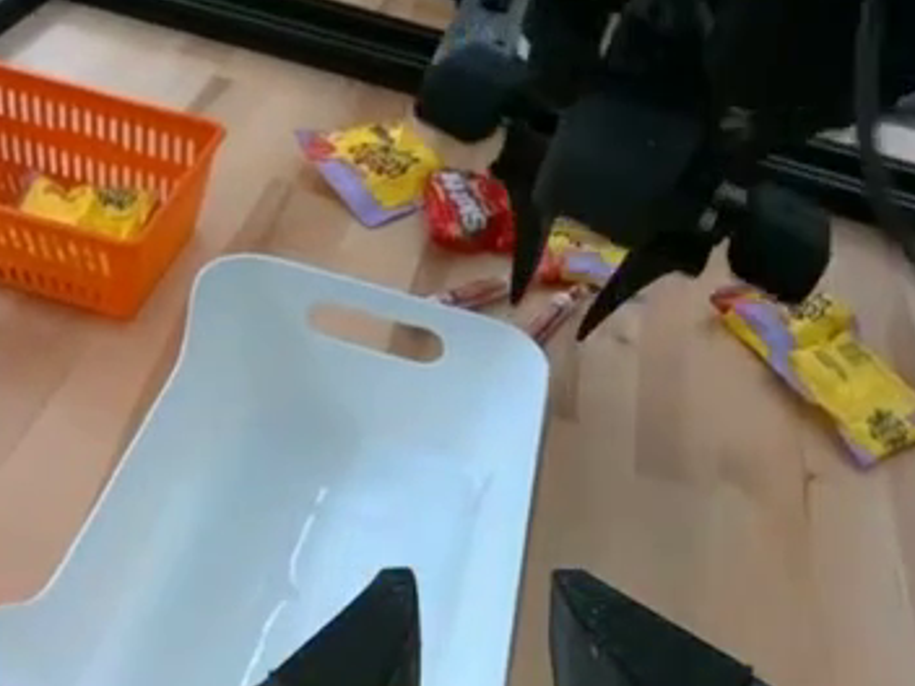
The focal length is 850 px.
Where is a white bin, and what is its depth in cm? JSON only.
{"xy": [331, 461], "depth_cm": 36.9}
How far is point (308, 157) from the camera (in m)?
0.512
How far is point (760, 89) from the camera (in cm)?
25.6
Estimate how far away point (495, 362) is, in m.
0.334
